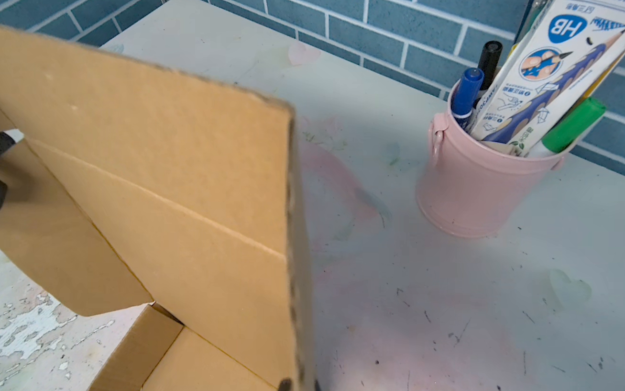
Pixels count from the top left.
(1) depth of pixel (276,8)
Answer in inches. Round it. Digits only.
Solution: 21
(2) depth of pixel (50,12)
Answer in inches. Round it. Digits only.
Solution: 21
(3) depth of pixel (441,281)
Answer in inches. Round it. Digits only.
Solution: 12
(4) depth of pixel (286,4)
Answer in inches. Round it. Digits only.
Solution: 21
(5) depth of pixel (4,165)
Answer in inches. Round it. Digits only.
Solution: 6
(6) depth of pixel (567,111)
Answer in inches. Round it. Digits only.
Solution: 10
